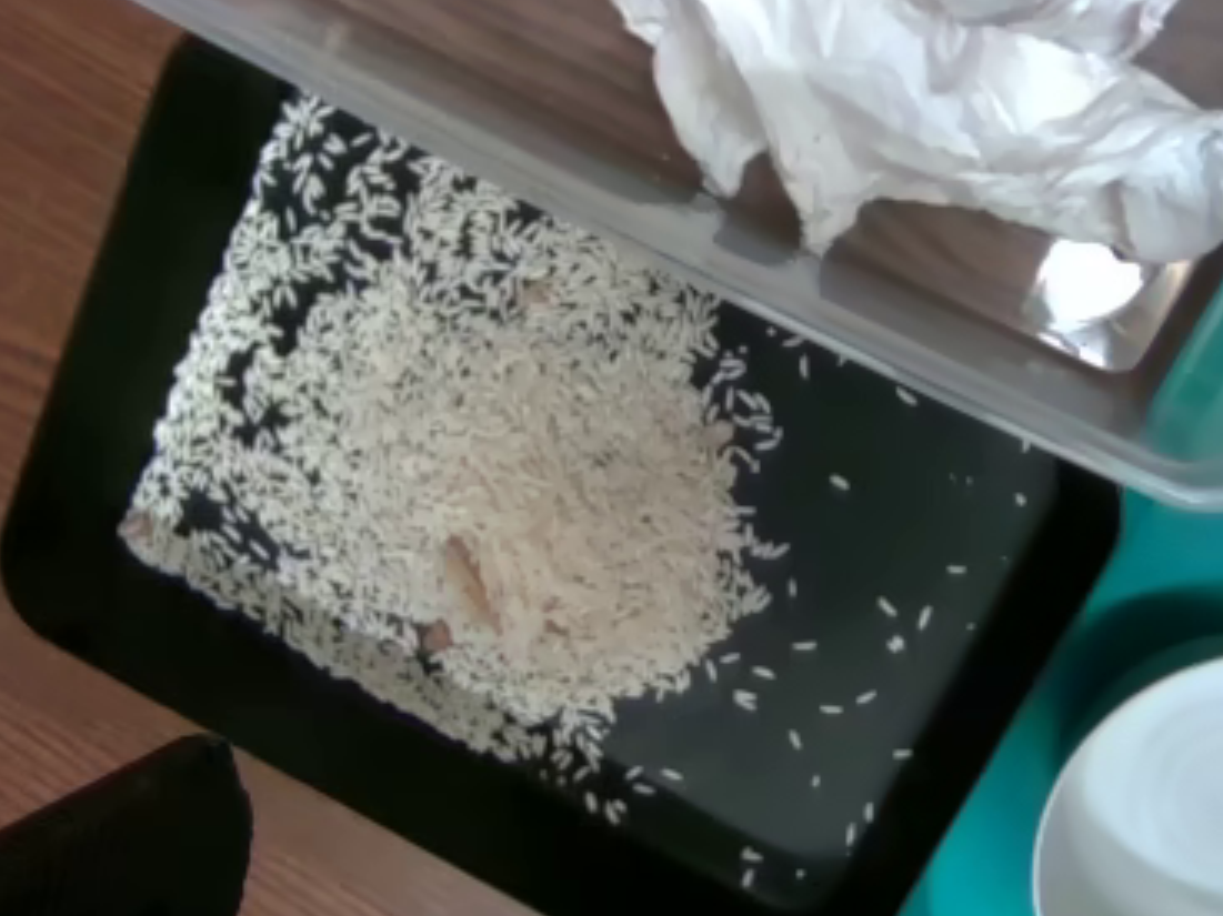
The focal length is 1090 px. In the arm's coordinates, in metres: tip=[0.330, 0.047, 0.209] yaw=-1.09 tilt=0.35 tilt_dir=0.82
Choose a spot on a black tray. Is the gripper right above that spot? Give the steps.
Black tray: at (971, 501)
Spot straight below the gripper: (861, 444)
Gap right in the image ≈ 0.031 m
Gap up in the image ≈ -0.015 m
Image right, in the arm's axes = (cos(yaw), sin(yaw)) = (cos(-1.09), sin(-1.09)) = (0.462, -0.887)
Image up, in the arm's axes = (-sin(yaw), cos(yaw)) = (0.887, 0.462)
Move = gap right × image right + gap up × image up = 0.031 × (0.462, -0.887) + (-0.015) × (0.887, 0.462) = (0.001, -0.034) m
New position = tip + move = (0.330, 0.047) + (0.001, -0.034) = (0.331, 0.013) m
Length of the move = √(0.001² + (-0.034)²) = 0.034 m
Lined up (within 0.02 m)? 0.034 ≥ 0.02, so no
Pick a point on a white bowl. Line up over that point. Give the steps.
White bowl: at (1154, 851)
Spot straight below the gripper: (861, 444)
Gap right in the image ≈ 0.085 m
Gap up in the image ≈ -0.112 m
Image right, in the arm's axes = (cos(yaw), sin(yaw)) = (cos(-1.09), sin(-1.09)) = (0.462, -0.887)
Image up, in the arm's axes = (-sin(yaw), cos(yaw)) = (0.887, 0.462)
Move = gap right × image right + gap up × image up = 0.085 × (0.462, -0.887) + (-0.112) × (0.887, 0.462) = (-0.060, -0.127) m
New position = tip + move = (0.330, 0.047) + (-0.060, -0.127) = (0.270, -0.080) m
Length of the move = √((-0.060)² + (-0.127)²) = 0.140 m
Lined up to begin with (within 0.02 m)? 0.140 ≥ 0.02, so no
